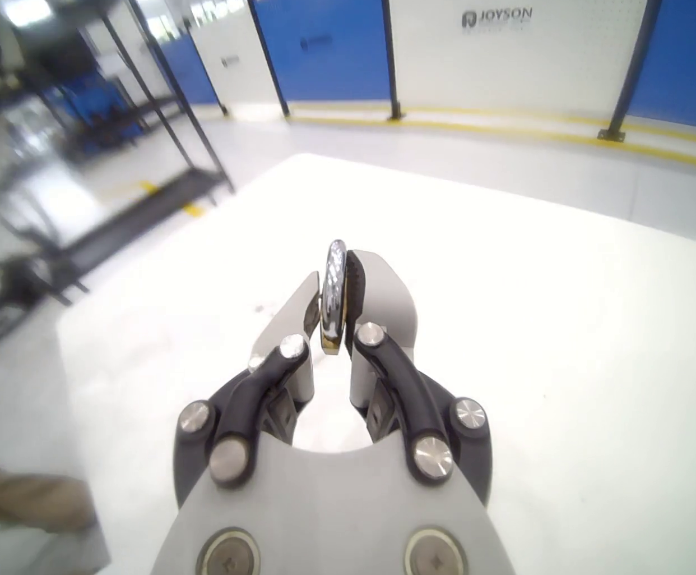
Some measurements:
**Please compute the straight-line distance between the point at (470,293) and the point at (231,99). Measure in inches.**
~165.8 inches

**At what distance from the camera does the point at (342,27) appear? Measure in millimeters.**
~1950 millimeters

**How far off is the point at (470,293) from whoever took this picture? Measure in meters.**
~0.292 meters

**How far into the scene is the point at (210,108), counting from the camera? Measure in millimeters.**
~3589 millimeters

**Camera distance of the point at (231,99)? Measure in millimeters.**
~3293 millimeters

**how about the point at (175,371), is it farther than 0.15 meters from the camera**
yep

